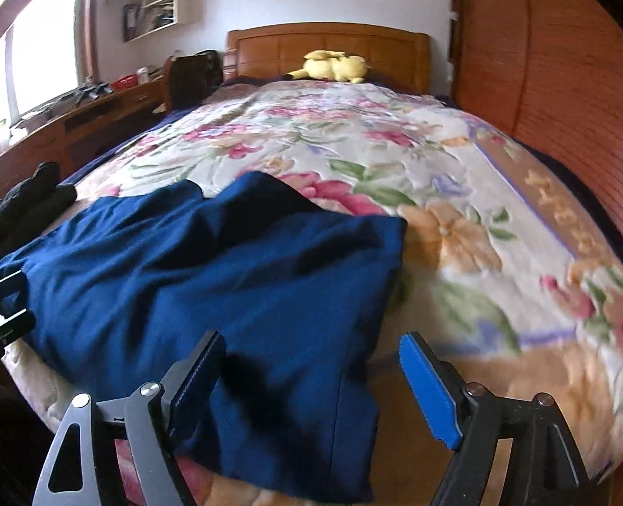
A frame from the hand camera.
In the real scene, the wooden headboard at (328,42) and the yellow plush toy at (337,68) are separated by 14.0 in, point to point.
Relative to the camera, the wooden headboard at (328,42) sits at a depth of 54.8 in.
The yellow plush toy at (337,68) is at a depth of 51.0 in.
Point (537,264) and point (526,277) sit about 1.7 in from each other.
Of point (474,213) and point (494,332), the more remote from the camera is point (474,213).
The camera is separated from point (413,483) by 4.2 in.
